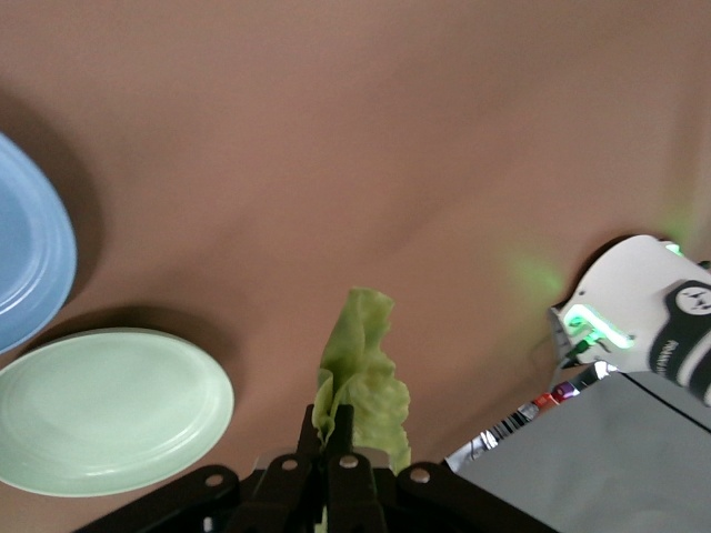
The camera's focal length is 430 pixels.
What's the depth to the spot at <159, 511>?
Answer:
96 millimeters.
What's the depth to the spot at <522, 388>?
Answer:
654 millimeters.
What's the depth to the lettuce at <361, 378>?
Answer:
162 millimeters.
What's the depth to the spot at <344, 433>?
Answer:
136 millimeters.
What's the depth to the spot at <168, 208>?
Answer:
314 millimeters.
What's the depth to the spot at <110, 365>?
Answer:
355 millimeters.
